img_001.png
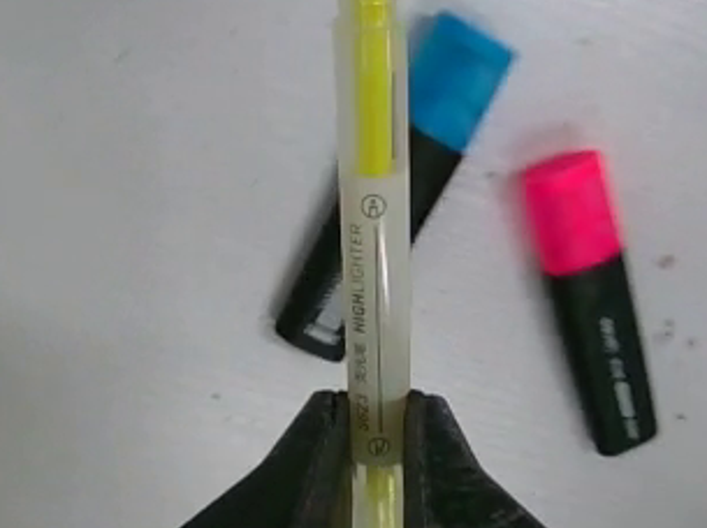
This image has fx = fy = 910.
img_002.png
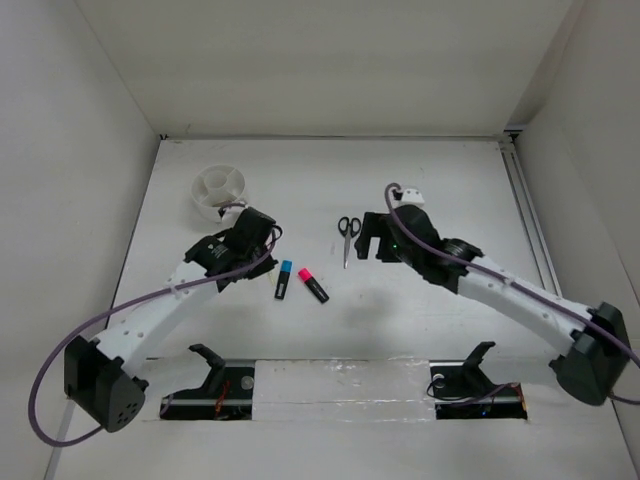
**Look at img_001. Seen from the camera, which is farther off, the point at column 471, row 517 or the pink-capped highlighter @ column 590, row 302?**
the pink-capped highlighter @ column 590, row 302

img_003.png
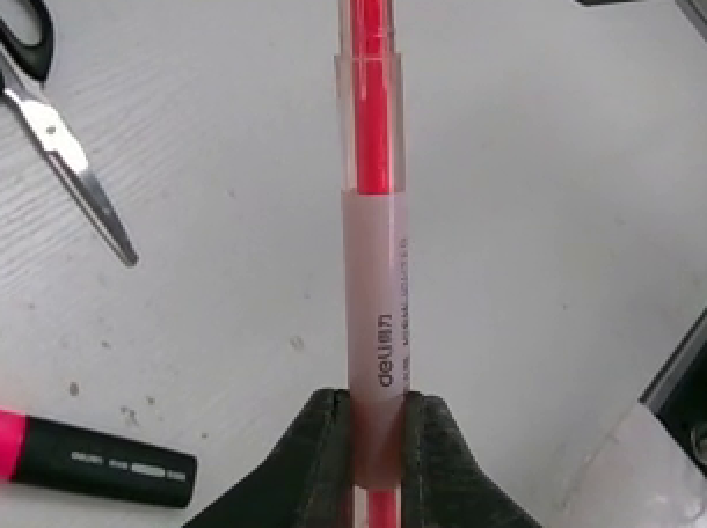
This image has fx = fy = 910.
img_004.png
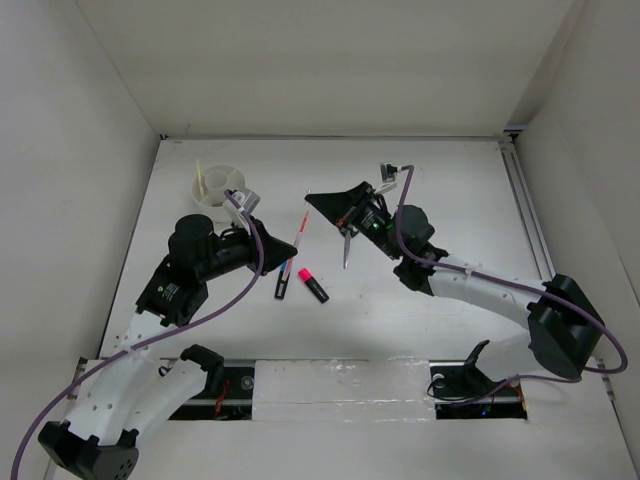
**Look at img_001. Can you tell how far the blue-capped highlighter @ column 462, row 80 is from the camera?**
25.5 centimeters

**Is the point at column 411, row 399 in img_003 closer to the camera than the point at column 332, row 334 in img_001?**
yes

